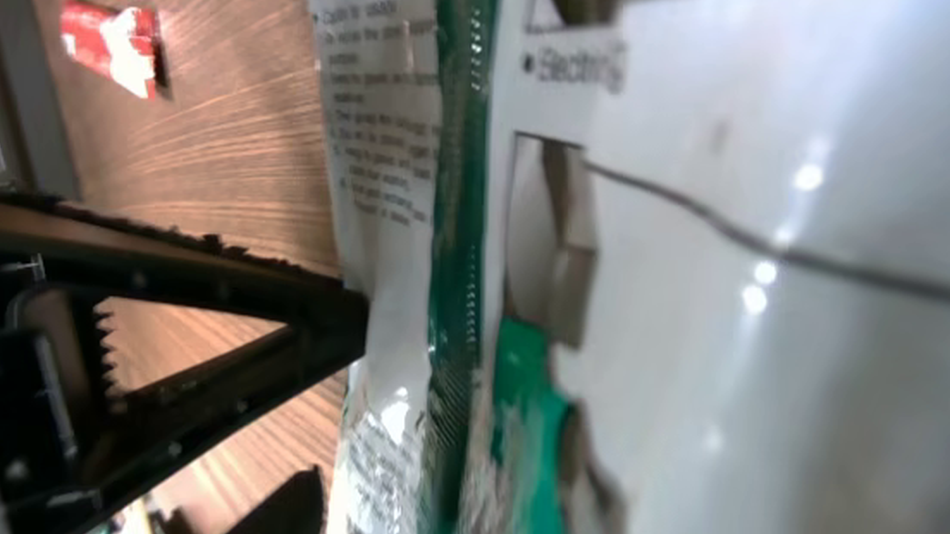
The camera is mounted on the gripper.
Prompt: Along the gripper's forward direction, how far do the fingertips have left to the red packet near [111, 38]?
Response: around 0.180 m

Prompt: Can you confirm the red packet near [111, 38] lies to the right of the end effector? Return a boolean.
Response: false

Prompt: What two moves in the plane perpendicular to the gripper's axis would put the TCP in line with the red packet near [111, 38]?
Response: 0.143 m to the left, then 0.072 m up

